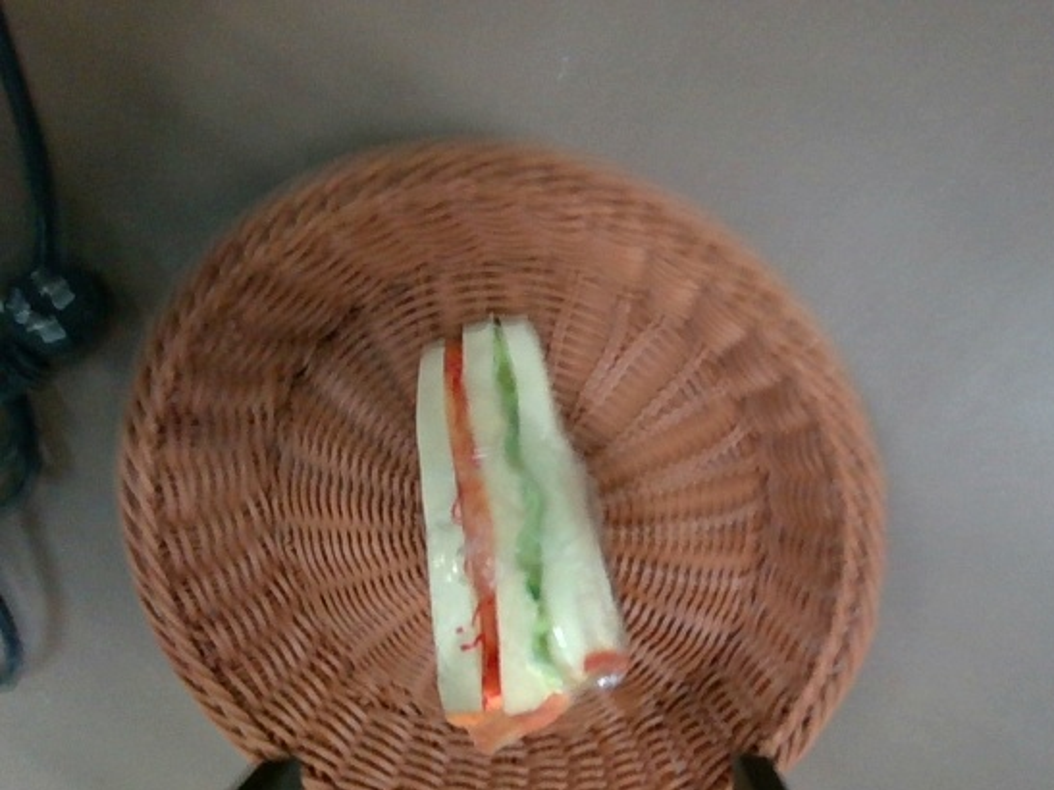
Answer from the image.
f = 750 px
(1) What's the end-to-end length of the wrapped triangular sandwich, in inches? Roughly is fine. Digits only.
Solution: 5
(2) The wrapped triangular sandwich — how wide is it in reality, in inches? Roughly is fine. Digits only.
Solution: 2
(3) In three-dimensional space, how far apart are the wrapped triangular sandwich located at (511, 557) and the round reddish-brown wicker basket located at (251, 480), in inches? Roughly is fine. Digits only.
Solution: 5
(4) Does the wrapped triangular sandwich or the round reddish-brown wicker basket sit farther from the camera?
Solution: round reddish-brown wicker basket
